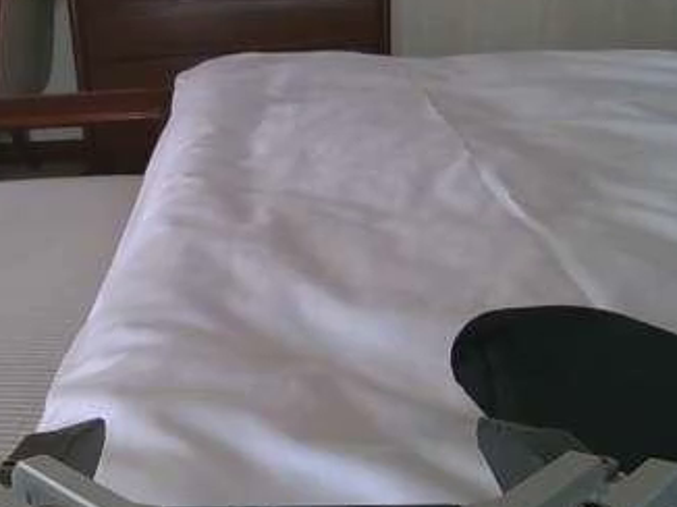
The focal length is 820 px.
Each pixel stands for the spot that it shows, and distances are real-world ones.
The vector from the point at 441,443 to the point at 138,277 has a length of 10.9 inches.
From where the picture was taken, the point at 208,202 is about 27.9 inches away.
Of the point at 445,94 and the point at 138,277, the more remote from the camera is the point at 445,94.
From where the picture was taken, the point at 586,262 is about 20.4 inches away.
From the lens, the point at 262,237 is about 23.6 inches away.
